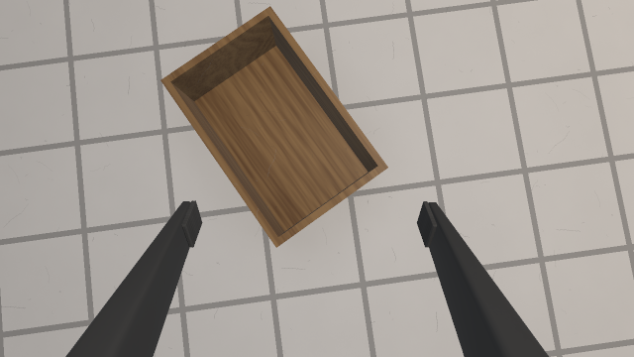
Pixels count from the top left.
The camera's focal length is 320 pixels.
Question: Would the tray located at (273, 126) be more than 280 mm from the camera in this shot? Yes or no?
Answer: No

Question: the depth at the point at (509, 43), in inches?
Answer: About 8.6 in

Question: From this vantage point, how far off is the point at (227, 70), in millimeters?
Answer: About 205 mm

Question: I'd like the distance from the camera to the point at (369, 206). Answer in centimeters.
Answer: About 21.0 cm

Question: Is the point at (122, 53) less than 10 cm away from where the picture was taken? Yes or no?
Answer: No

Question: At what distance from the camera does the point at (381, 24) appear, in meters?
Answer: About 0.220 m

